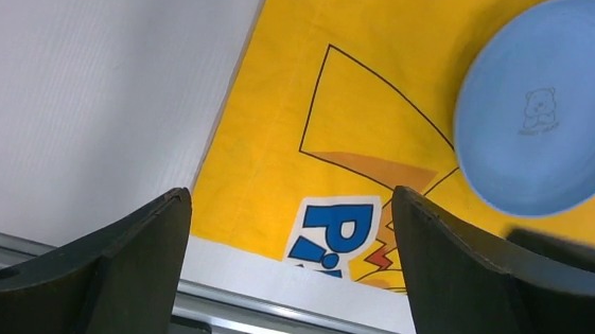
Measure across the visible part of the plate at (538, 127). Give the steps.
True size ≈ 19.5 cm
Edges: (537, 5), (537, 216)
Size in the image = 216 - 5 = 211 px
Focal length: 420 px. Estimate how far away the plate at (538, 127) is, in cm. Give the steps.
Distance from the camera = focal length * true size / size in the image = 420 * 19.5 / 211 = 38.8 cm
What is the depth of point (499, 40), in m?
0.340
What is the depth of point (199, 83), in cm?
32.5
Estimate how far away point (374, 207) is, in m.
0.387
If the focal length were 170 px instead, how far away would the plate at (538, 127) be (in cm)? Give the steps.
Distance from the camera = focal length * true size / size in the image = 170 * 19.5 / 211 = 15.7 cm
